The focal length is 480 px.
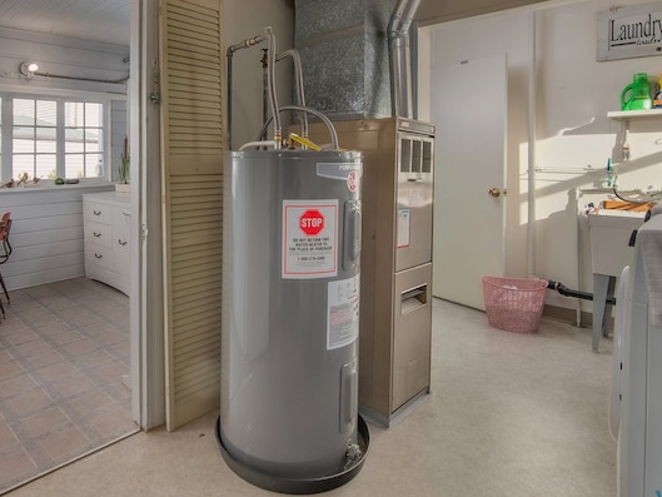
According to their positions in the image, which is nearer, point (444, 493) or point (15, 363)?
point (444, 493)

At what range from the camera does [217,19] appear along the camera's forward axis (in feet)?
7.23

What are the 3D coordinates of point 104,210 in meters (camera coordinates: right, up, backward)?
(-2.20, 0.37, -4.68)

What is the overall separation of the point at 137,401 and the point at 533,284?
2.92 m

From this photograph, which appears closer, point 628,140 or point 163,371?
point 163,371

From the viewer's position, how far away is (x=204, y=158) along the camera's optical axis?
2220 mm

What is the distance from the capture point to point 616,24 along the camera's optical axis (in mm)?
3409

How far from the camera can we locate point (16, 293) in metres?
4.59

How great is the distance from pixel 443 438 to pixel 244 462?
91cm

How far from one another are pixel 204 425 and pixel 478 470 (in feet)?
4.13

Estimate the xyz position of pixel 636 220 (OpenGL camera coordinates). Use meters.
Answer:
(1.88, 0.17, -2.95)

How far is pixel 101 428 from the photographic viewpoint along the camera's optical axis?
229 centimetres

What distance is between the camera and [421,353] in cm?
250

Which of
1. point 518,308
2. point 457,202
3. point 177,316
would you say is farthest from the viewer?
point 457,202

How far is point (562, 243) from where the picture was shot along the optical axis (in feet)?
12.6

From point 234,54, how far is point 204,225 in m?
0.87

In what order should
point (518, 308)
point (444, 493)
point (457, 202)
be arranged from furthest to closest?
point (457, 202)
point (518, 308)
point (444, 493)

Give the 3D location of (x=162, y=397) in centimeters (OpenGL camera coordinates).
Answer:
(-80, -70, -228)

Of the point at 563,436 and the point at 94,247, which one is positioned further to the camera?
the point at 94,247

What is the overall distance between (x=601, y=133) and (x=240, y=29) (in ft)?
9.04

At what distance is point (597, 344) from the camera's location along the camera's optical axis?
10.7ft

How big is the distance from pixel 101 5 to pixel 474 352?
4.01 meters

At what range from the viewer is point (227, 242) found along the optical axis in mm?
1903
